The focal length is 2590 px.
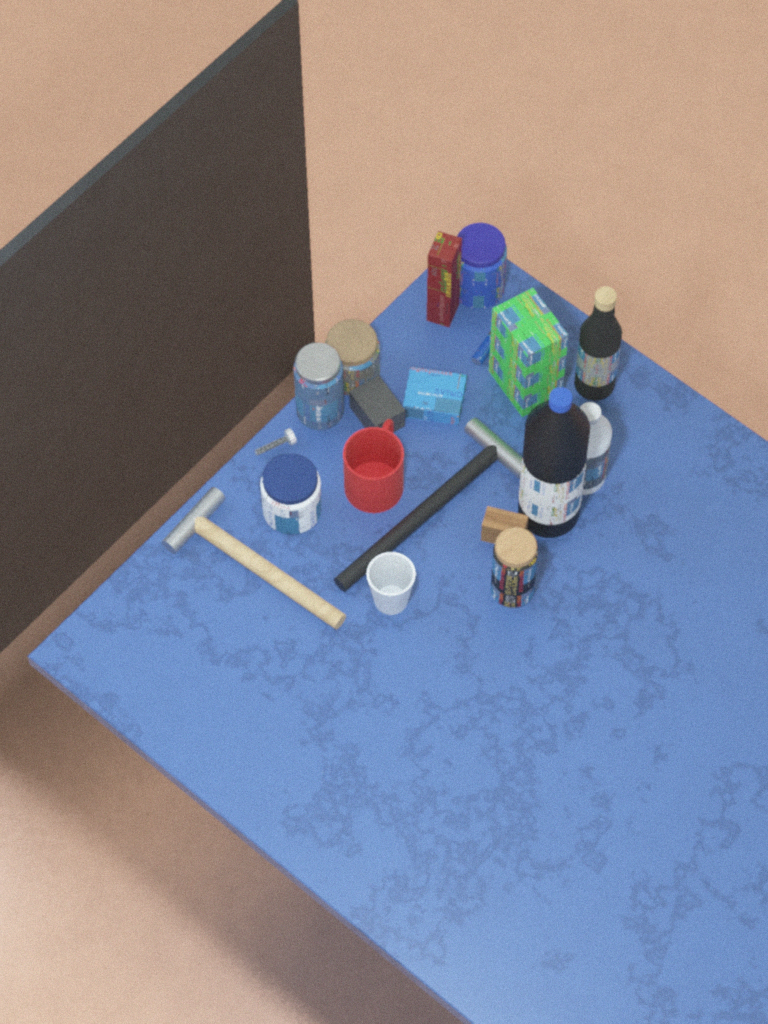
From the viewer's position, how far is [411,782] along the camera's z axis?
3.491m

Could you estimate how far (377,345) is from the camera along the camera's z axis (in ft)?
12.255

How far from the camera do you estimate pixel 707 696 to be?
3551 millimetres

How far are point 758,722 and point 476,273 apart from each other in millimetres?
774

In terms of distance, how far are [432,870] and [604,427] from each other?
660 millimetres

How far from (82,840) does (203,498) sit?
0.793 m

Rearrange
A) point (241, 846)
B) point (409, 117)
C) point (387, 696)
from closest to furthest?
point (387, 696)
point (241, 846)
point (409, 117)

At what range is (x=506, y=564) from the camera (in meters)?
3.510

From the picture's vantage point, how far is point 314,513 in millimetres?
3647

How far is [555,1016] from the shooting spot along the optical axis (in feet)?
10.935

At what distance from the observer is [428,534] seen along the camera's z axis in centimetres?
367.4

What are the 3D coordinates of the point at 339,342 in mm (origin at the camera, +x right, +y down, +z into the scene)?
(-64, -243, 3718)

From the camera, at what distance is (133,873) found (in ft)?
13.675

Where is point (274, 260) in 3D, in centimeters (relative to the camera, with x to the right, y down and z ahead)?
(-18.1, -41.6, 428.7)

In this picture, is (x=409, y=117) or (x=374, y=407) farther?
(x=409, y=117)

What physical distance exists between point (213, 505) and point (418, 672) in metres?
0.384

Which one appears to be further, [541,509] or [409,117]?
[409,117]
